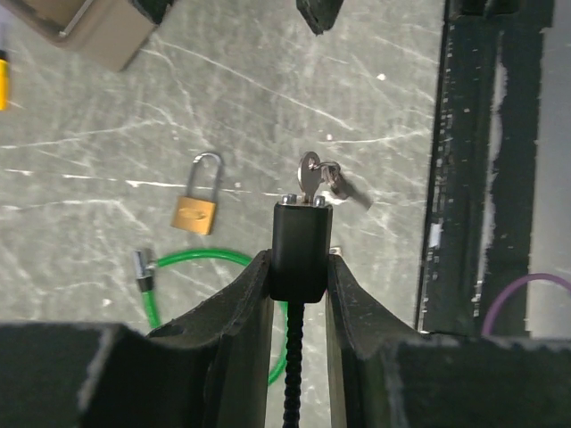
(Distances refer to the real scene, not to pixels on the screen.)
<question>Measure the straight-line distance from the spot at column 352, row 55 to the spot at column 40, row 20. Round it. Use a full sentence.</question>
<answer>The spot at column 352, row 55 and the spot at column 40, row 20 sit about 39 cm from each other.</answer>
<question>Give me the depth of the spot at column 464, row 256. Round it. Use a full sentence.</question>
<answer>The distance from the camera to the spot at column 464, row 256 is 45 cm.</answer>
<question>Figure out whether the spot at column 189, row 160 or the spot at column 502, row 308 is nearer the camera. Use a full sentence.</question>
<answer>For the spot at column 502, row 308 versus the spot at column 189, row 160, closer to the camera is the spot at column 502, row 308.</answer>
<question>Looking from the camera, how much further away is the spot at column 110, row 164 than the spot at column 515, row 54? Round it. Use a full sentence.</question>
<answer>The depth of the spot at column 110, row 164 exceeds that of the spot at column 515, row 54 by 14 cm.</answer>
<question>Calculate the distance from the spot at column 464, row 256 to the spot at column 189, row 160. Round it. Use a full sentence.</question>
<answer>The distance separating the spot at column 464, row 256 and the spot at column 189, row 160 is roughly 40 cm.</answer>
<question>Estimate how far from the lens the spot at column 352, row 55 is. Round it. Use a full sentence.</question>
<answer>The photo places the spot at column 352, row 55 at a depth of 52 cm.</answer>
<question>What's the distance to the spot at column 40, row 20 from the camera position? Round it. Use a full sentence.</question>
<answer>Seen from the camera, the spot at column 40, row 20 lies at a depth of 49 cm.</answer>
